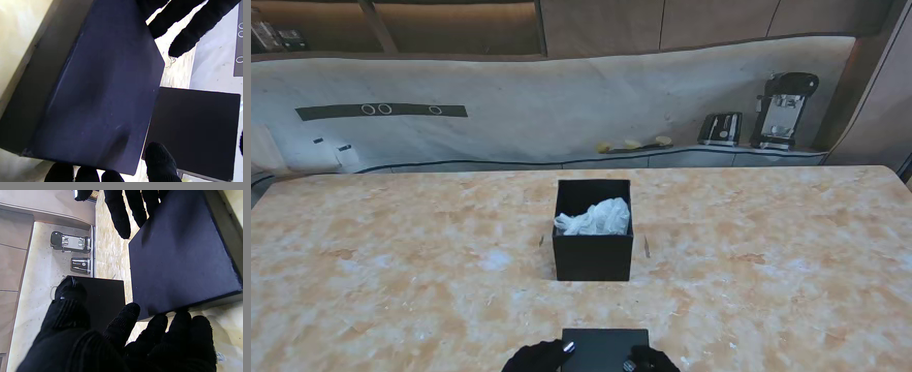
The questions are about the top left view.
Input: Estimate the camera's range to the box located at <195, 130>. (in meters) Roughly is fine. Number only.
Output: 0.32
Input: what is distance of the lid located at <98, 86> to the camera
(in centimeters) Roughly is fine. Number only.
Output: 12
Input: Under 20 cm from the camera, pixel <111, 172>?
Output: Yes
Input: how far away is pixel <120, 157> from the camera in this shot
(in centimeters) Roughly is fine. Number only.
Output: 15
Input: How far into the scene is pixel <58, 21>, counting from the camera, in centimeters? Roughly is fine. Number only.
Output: 14
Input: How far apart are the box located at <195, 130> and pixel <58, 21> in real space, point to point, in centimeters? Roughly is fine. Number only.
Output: 28
